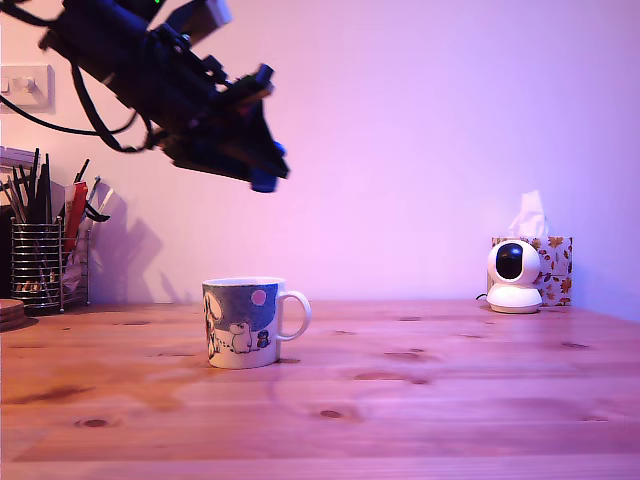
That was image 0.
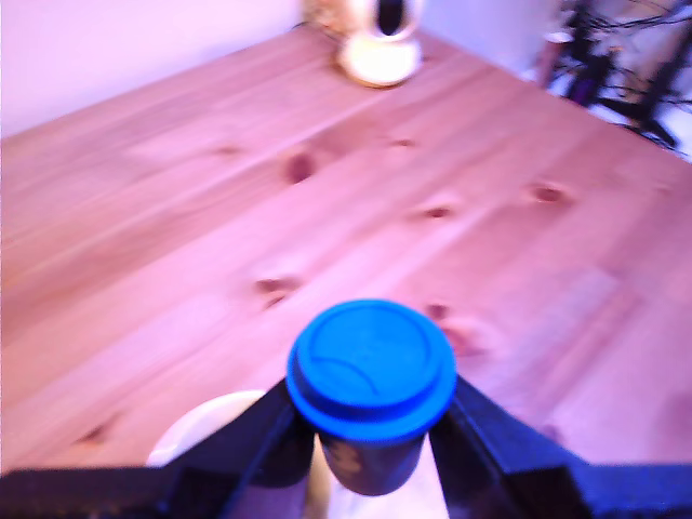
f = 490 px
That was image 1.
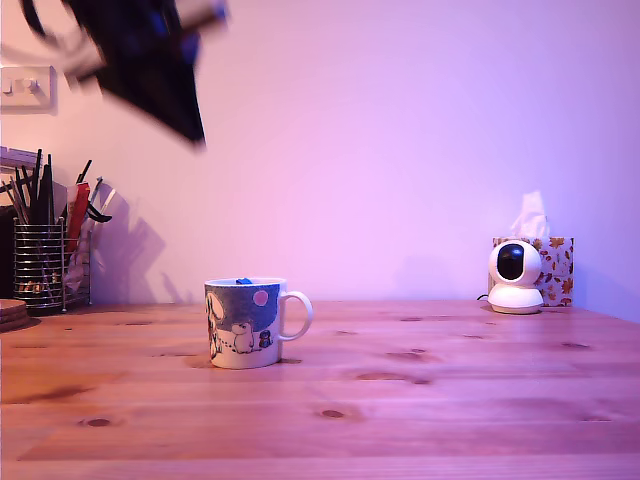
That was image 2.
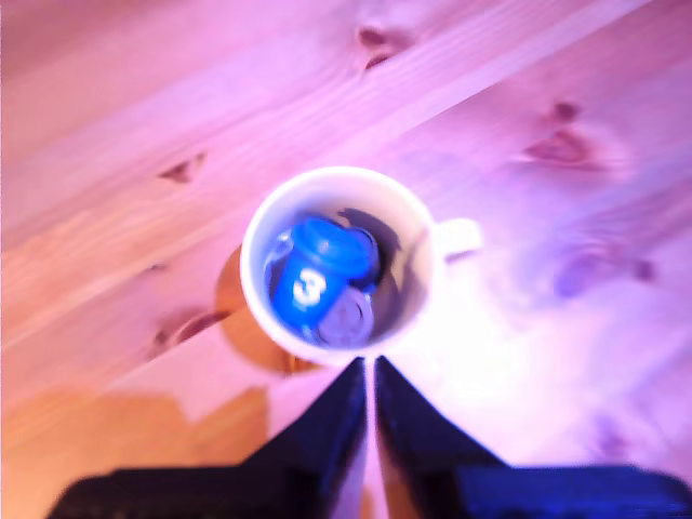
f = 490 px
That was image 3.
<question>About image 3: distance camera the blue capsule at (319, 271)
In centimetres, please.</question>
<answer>27.9 cm</answer>
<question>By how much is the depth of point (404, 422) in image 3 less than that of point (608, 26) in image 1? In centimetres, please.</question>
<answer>113.3 cm</answer>
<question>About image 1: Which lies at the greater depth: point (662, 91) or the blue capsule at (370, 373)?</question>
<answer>point (662, 91)</answer>
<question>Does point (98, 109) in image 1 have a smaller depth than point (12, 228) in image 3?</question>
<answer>no</answer>
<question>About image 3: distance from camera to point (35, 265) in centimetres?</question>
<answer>33.8 cm</answer>
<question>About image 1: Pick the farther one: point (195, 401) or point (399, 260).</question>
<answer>point (399, 260)</answer>
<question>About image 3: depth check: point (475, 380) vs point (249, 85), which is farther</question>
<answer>point (249, 85)</answer>
